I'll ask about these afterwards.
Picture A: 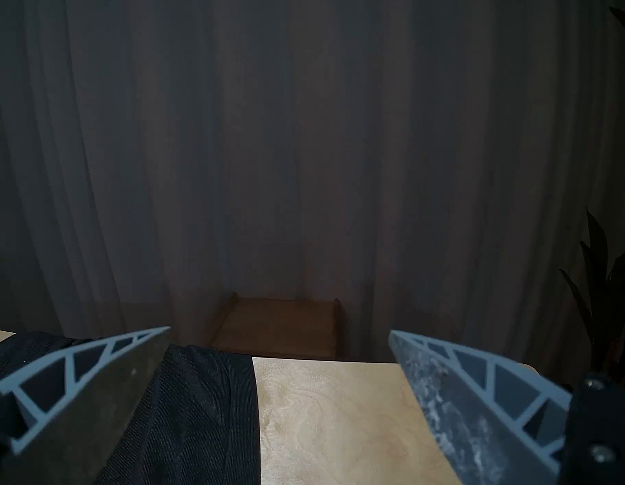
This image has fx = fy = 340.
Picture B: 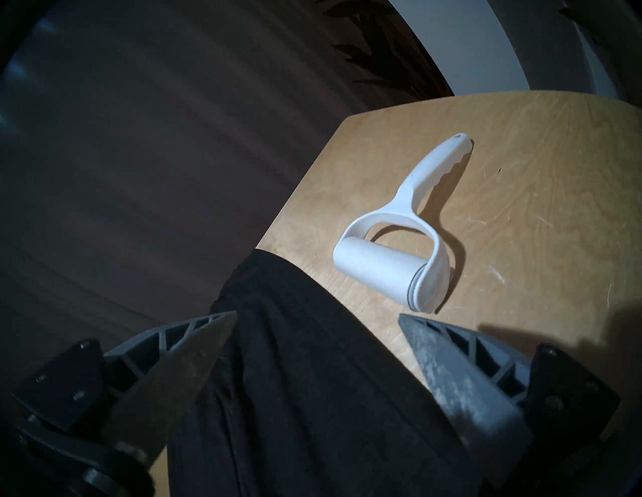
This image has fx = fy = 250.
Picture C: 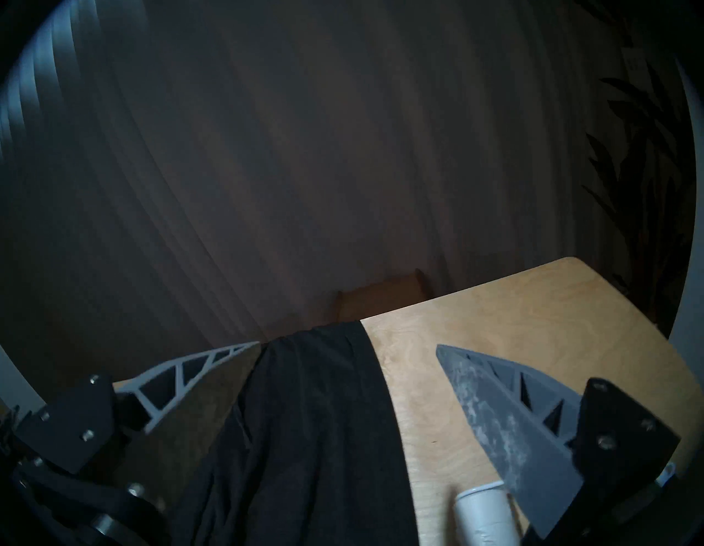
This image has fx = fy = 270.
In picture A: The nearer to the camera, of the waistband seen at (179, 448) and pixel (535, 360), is the waistband seen at (179, 448).
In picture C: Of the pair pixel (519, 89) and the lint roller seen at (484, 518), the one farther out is pixel (519, 89).
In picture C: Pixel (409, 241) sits 107.0cm from the camera.
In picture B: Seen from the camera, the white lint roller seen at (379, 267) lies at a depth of 20.6cm.
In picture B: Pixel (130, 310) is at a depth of 105.4cm.
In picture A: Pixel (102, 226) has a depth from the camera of 106.9cm.
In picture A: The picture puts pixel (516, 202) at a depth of 90.8cm.
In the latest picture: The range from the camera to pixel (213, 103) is 86.9cm.
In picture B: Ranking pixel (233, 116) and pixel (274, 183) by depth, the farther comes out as pixel (274, 183).
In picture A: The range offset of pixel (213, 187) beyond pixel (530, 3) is 31.5cm.
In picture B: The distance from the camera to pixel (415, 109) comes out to 34.9cm.
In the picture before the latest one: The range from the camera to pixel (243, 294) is 44.2cm.
